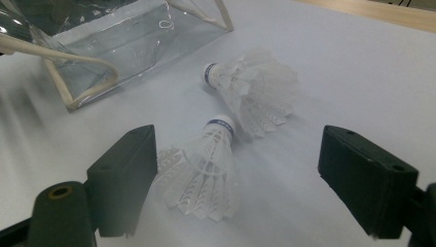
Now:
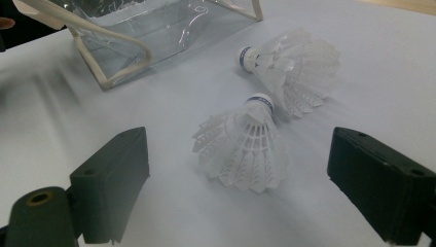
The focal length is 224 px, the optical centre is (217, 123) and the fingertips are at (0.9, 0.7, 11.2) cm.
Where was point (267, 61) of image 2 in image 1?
[227, 82]
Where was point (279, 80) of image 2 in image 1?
[237, 103]
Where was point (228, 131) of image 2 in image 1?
[188, 156]
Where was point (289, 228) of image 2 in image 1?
out of view
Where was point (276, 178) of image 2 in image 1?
[232, 206]
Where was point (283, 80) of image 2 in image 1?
[239, 103]
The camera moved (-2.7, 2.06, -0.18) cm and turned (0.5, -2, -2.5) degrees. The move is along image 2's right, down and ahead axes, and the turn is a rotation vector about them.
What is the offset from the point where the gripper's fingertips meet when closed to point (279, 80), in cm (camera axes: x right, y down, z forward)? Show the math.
Same point in image 1: (237, 103)
Lens distortion: small
Corrected for the turn = (237, 103) rotated by (-0.5, 2, 2.5) degrees = (246, 106)
Disparity in x = 246 - 279 = -33 px
Pixels from centre = 246 - 217 = 29 px
Depth = (focal length * move right - pixels from centre * move ahead) / disparity = (224 * (-2.7) - 29 * (-0.18)) / (-33) = (-604.8 - (-5.22)) / (-33) = -599.58 / (-33) = 18.2 cm
Right of the camera = (x - centre x) * depth / focal length = (279 - 217) * 18.2 / 224 = 5.0 cm
Down from the camera = (y - centre y) * depth / focal length = (80 - 123) * 18.2 / 224 = -3.5 cm
Offset = (right, down, depth) - fingertips = (5.0, -3.5, 18.2) - (0.9, 0.7, 11.2) = (4.1, -4.2, 7.0) cm
Between the fingers? no
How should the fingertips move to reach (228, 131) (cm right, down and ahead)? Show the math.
Same point in image 1: (188, 156)
Lens distortion: small
Corrected for the turn = (188, 156) rotated by (-0.5, 2, 2.5) degrees = (194, 157)
Disparity in x = 194 - 228 = -34 px
Pixels from centre = 194 - 217 = -23 px
Depth = (focal length * move right - pixels from centre * move ahead) / disparity = (224 * (-2.7) - (-23) * (-0.18)) / (-34) = (-604.8 - 4.14) / (-34) = -608.94 / (-34) = 17.9 cm
Right of the camera = (x - centre x) * depth / focal length = (228 - 217) * 17.9 / 224 = 0.9 cm
Down from the camera = (y - centre y) * depth / focal length = (131 - 123) * 17.9 / 224 = 0.6 cm
Offset = (right, down, depth) - fingertips = (0.9, 0.6, 17.9) - (0.9, 0.7, 11.2) = (0.0, -0.1, 6.7) cm
Between the fingers? no
